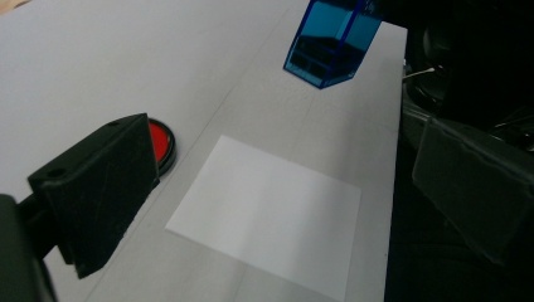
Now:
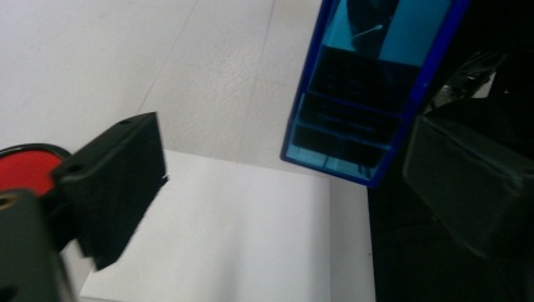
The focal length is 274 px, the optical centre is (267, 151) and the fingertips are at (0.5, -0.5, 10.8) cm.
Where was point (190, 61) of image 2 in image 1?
[262, 76]
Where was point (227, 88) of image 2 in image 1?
[288, 102]
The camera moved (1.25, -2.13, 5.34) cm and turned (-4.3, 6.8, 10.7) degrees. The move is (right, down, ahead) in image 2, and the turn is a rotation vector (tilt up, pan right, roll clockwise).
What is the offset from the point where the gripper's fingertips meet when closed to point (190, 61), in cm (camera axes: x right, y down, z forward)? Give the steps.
In image 1: (262, 76)
Lens distortion: small
With the camera's turn undone = (262, 76) rotated by (4.3, -6.8, -10.7) degrees = (213, 58)
Shift in x = 213 - 190 = 23 px
Pixels from centre = 213 - 267 = -54 px
Depth = (focal length × move right - pixels from centre × move ahead) / shift = (274 × 1.25 - (-54) × 5.34) / 23 = (342.5 - (-288.36)) / 23 = 630.86 / 23 = 27.4 cm
Right of the camera = (x - centre x) × depth / focal length = (190 - 267) × 27.4 / 274 = -7.7 cm
Down from the camera = (y - centre y) × depth / focal length = (61 - 151) × 27.4 / 274 = -9.0 cm
From the fingertips = (right, down, depth) - fingertips = (-7.7, -9.0, 27.4) - (0.5, -0.5, 10.8) = (-8.2, -8.5, 16.6) cm
Would closing now pinch that exact spot? no
